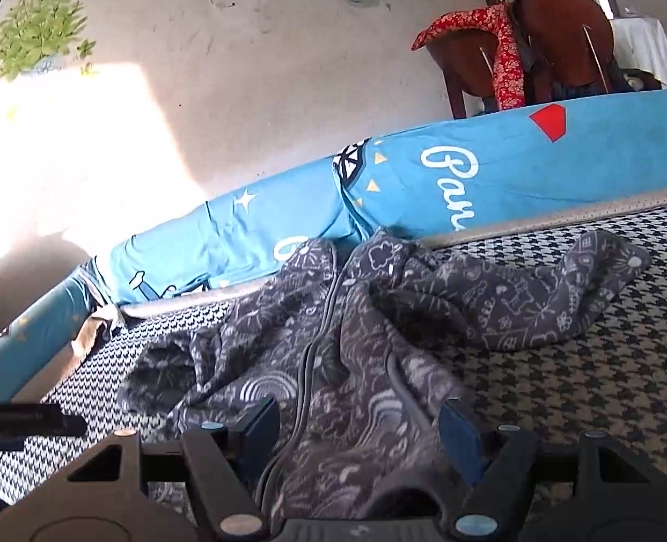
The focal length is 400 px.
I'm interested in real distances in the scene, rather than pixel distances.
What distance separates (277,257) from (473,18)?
3.491ft

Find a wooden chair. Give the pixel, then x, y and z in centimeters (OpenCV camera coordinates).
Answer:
(543,49), at (65.5, -74.1, 101.7)

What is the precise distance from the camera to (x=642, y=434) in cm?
19.8

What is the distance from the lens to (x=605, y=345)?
29.2 cm

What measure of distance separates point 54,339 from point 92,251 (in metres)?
0.368

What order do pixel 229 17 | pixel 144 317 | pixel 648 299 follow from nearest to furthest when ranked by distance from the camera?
pixel 648 299
pixel 144 317
pixel 229 17

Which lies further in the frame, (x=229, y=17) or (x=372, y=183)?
(x=229, y=17)

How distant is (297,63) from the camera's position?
50.82 inches

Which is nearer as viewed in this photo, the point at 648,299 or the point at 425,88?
the point at 648,299

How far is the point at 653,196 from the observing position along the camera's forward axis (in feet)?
1.463

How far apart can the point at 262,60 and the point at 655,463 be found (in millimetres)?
1424

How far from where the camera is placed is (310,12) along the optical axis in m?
1.287

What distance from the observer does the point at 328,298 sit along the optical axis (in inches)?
19.87

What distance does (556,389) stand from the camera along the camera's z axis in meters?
0.275

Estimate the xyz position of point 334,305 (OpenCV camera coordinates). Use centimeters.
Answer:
(0.1, 4.1, 48.5)

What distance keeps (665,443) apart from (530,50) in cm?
126.9

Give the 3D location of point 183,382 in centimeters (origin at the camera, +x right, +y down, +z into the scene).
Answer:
(-18.5, 13.2, 44.9)

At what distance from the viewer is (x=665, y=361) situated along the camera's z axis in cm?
24.0
